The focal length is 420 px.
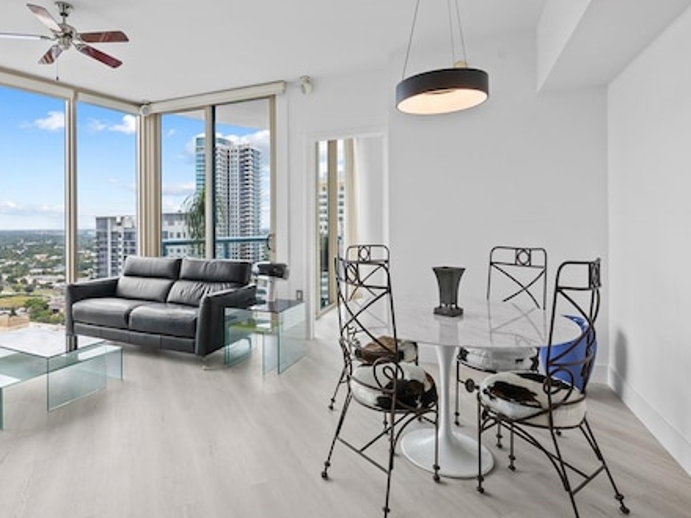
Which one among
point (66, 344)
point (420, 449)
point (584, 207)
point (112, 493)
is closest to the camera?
point (112, 493)

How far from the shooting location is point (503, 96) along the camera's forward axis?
11.8 feet

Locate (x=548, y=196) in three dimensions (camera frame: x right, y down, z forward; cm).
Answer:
(156, -51, 357)

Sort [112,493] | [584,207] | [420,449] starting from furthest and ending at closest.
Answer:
[584,207]
[420,449]
[112,493]

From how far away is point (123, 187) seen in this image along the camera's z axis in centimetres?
512

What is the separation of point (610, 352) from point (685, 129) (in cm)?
184

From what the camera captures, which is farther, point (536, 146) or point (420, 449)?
point (536, 146)

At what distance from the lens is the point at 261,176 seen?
4.93 meters

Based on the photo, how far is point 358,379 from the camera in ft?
6.91

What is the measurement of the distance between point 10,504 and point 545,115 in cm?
415

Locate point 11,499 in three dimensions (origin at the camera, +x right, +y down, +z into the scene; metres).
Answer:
(-1.50, 1.08, 1.78)

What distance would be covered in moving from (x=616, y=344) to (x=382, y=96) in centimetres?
286

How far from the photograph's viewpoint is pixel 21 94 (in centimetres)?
395

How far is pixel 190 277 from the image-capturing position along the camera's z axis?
443cm

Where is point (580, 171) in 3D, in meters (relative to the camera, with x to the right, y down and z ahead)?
(1.76, -0.69, 3.51)

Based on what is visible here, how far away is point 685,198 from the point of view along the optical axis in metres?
2.40

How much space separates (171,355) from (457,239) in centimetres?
278

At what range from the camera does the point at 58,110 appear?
14.2 feet

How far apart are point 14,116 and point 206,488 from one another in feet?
14.2

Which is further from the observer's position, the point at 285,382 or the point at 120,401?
the point at 285,382

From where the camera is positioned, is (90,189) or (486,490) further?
(90,189)

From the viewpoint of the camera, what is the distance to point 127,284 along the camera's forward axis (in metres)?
4.42

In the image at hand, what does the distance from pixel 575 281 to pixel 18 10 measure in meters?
4.68
